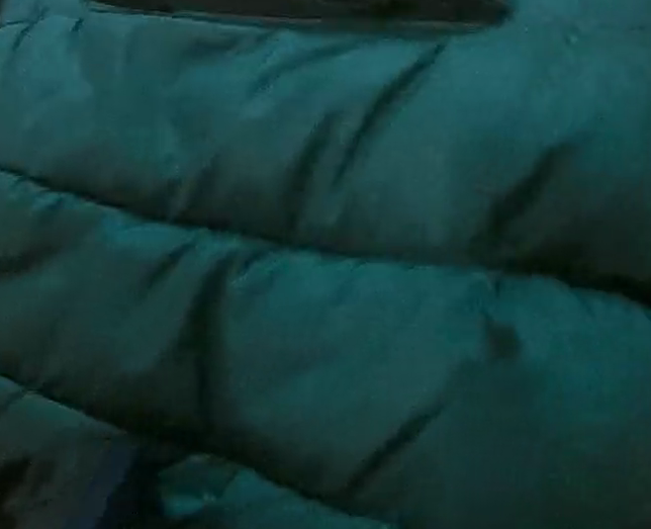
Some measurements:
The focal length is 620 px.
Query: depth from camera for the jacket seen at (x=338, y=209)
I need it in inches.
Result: About 4.0 inches
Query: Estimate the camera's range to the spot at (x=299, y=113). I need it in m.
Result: About 0.109 meters
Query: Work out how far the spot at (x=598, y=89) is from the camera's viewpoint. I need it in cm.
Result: About 8.8 centimeters
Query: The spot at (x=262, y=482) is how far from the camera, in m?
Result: About 0.094 meters
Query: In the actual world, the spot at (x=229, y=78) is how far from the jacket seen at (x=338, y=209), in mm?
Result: About 37 millimeters
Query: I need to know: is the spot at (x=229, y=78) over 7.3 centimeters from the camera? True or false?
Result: True
